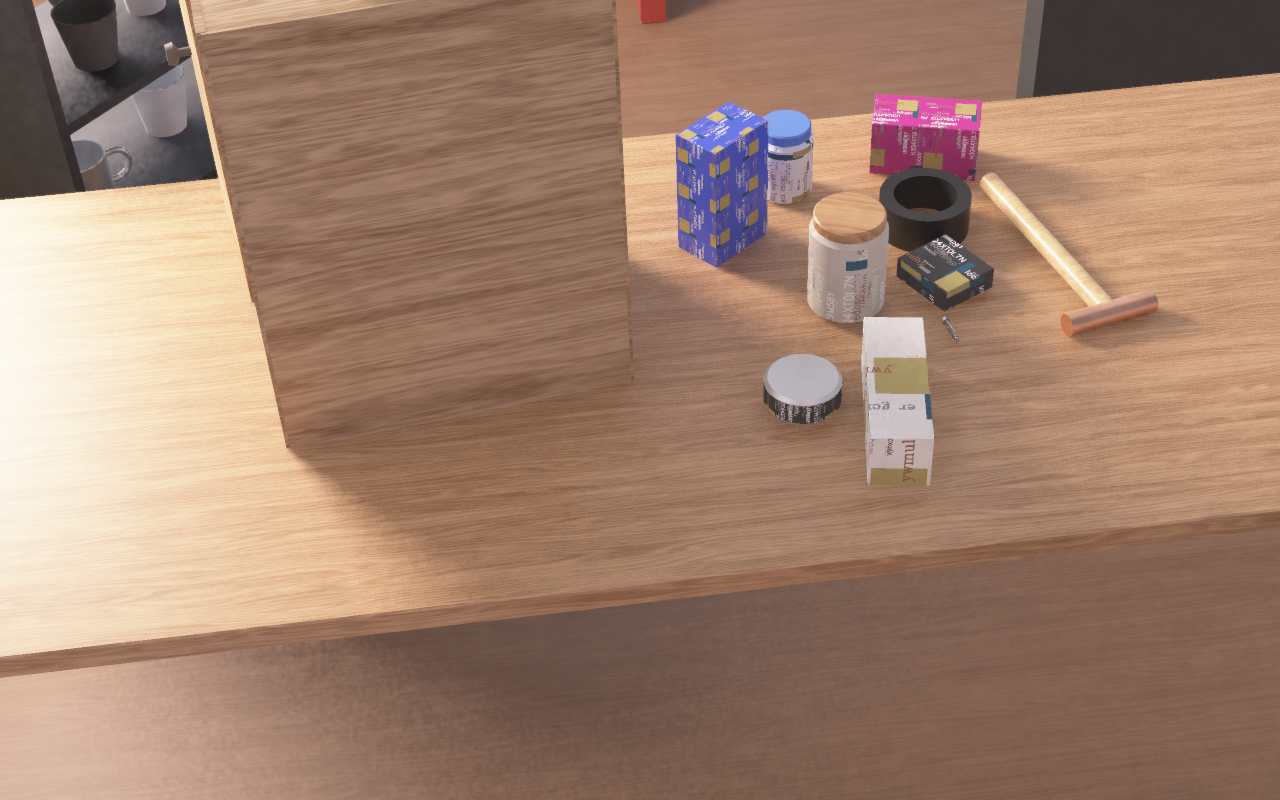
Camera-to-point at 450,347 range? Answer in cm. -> 199
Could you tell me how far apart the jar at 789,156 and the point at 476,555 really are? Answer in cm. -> 68
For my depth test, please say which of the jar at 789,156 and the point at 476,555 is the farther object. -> jar at 789,156
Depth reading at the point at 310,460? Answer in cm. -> 201
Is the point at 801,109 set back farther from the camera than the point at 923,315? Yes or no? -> Yes.
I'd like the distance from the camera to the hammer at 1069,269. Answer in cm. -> 218
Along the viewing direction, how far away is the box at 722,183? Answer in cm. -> 217
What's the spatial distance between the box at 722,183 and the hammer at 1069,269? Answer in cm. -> 41
